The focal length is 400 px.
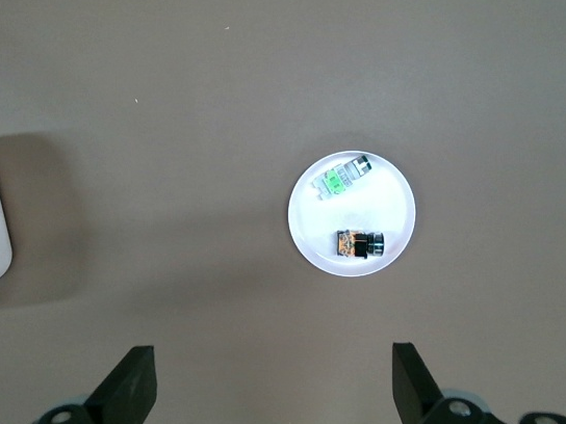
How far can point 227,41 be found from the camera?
1.872 ft

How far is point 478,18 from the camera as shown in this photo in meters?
0.548

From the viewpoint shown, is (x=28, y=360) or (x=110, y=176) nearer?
(x=110, y=176)

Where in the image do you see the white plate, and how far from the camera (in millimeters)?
(386,204), 588 millimeters

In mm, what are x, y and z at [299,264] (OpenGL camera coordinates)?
(25, -79, -611)

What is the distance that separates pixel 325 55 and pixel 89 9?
1.117 feet

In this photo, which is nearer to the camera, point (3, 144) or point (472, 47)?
point (472, 47)

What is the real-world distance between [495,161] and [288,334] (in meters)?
0.405

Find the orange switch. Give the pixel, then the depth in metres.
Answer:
(357, 245), 0.572 metres

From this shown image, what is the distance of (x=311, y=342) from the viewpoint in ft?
2.057

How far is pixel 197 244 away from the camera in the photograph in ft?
2.014

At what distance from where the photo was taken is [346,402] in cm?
63.8

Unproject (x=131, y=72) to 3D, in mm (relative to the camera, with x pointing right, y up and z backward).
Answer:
(-218, 202, -583)

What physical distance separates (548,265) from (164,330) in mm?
598

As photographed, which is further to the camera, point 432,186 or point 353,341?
point 353,341

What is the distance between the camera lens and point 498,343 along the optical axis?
612 millimetres

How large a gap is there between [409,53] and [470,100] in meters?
0.112

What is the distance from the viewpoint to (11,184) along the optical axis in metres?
0.615

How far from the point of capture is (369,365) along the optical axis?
628 millimetres
